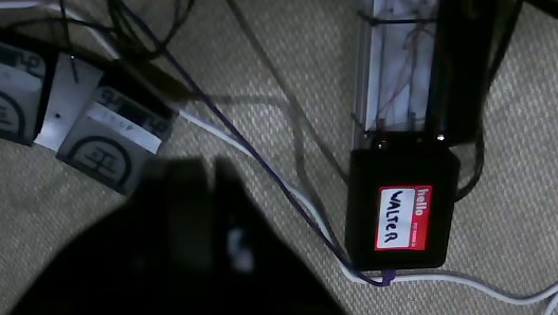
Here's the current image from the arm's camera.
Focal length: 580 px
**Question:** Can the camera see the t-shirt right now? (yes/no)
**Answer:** No.

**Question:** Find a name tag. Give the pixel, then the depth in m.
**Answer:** (402, 220), 0.587 metres

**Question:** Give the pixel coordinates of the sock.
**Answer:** I can't spot any sock.

